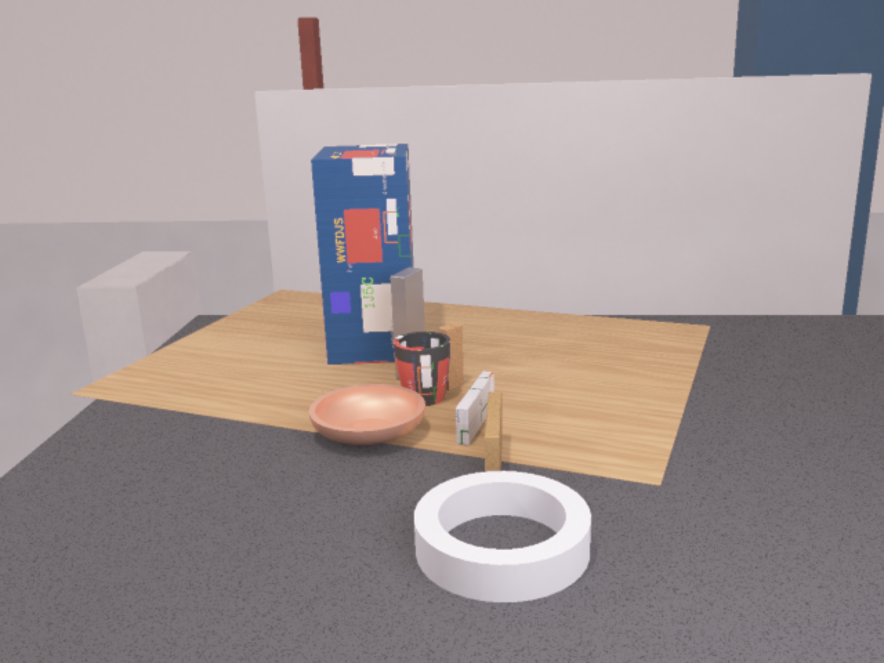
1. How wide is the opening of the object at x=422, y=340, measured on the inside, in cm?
4.0
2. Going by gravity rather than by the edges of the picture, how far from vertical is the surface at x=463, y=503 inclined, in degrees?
0
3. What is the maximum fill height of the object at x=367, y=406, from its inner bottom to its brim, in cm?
2.0
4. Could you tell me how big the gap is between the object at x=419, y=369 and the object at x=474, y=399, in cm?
3.0
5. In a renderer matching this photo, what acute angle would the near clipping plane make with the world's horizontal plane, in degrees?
71
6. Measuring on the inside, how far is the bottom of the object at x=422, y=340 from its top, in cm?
5.0
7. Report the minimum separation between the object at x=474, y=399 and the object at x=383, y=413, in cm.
2.8
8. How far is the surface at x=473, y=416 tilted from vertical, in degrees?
0
